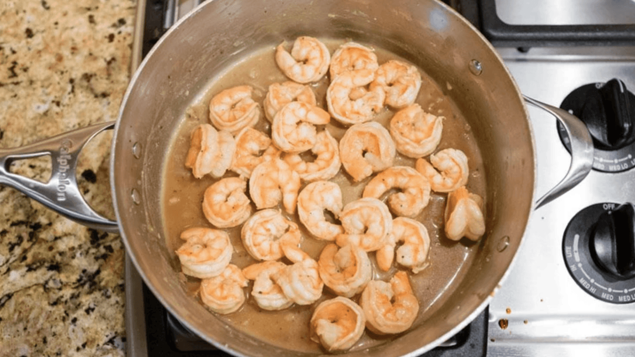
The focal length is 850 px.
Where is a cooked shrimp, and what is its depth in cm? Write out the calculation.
Position in the image: (406, 188)
Endpoints: (370, 180), (429, 198)
Size in the image = √((429 - 370)² + (198 - 180)²) = 62 px
Actual size ≈ 4.7 cm
Depth = focal length · actual size / size in the image = 850 · 4.7 / 62 = 64.4 cm
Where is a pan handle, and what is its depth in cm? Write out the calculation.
Position in the image: (576, 151)
Endpoints: (566, 110), (571, 188)
Size in the image = √((571 - 566)² + (188 - 110)²) = 78 px
Actual size ≈ 5.2 cm
Depth = focal length · actual size / size in the image = 850 · 5.2 / 78 = 56.7 cm
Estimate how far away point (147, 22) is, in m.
0.653
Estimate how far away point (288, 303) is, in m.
0.616
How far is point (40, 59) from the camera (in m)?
0.689
